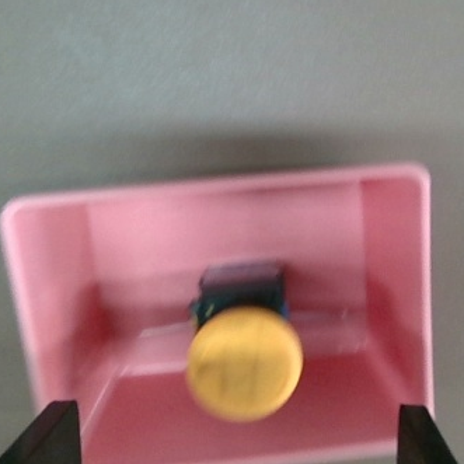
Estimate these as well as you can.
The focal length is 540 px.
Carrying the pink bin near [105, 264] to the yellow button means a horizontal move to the right in the frame.
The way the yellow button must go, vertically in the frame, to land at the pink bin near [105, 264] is up.
